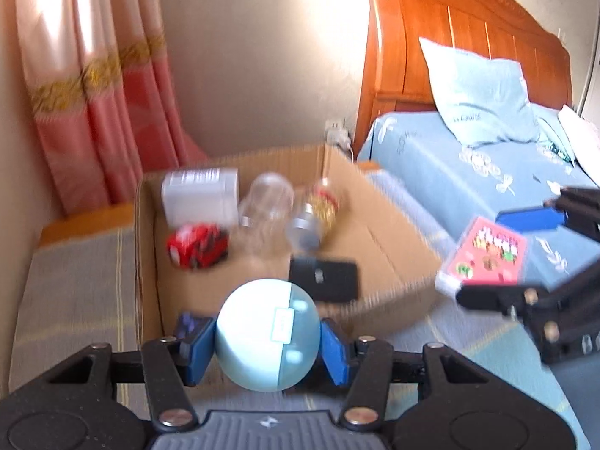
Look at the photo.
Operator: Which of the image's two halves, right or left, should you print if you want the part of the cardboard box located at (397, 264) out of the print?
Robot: left
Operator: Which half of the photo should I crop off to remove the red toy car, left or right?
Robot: left
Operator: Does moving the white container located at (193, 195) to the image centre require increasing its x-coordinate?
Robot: yes
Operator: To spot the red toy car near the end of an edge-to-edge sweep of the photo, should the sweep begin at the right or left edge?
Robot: right
